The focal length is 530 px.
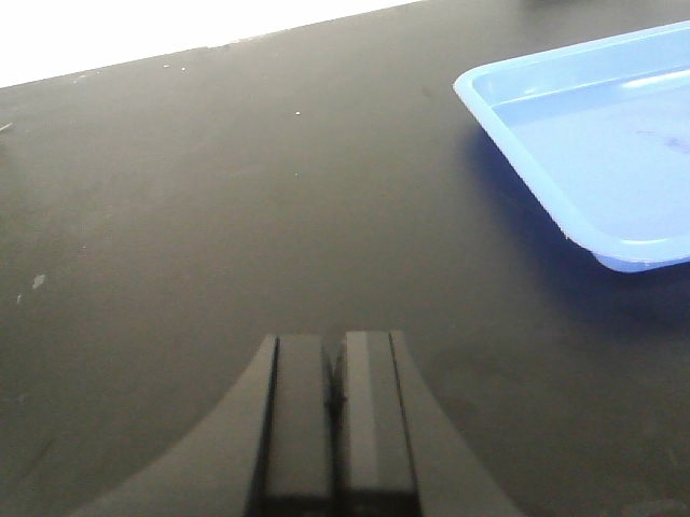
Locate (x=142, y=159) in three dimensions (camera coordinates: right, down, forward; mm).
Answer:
(-177, -71, 499)

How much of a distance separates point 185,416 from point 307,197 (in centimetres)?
18.7

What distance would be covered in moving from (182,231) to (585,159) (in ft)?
0.941

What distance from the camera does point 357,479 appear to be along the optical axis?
0.237 feet

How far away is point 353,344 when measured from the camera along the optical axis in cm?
10.3

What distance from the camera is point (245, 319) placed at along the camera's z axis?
306 millimetres

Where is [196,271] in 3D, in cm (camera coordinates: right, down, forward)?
(-8.9, 2.4, 34.9)

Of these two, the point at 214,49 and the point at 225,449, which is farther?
the point at 214,49

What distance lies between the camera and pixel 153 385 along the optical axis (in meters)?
0.279

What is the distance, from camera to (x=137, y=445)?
9.89 inches

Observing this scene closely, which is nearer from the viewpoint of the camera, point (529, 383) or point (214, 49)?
point (529, 383)

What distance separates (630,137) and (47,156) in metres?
0.527

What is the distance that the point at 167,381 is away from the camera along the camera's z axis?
27.9 centimetres

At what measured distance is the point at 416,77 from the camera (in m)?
0.535

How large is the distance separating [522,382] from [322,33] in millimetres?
579

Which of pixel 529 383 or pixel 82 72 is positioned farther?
pixel 82 72

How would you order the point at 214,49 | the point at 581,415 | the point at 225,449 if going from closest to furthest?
the point at 225,449
the point at 581,415
the point at 214,49

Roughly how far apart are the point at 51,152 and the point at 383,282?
1.370ft

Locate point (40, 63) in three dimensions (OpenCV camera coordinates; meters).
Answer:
(-0.414, -0.246, 0.759)

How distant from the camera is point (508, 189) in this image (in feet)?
1.163

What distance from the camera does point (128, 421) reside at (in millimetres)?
262

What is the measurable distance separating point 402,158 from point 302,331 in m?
0.183

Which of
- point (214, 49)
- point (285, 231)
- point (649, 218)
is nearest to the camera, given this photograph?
point (649, 218)
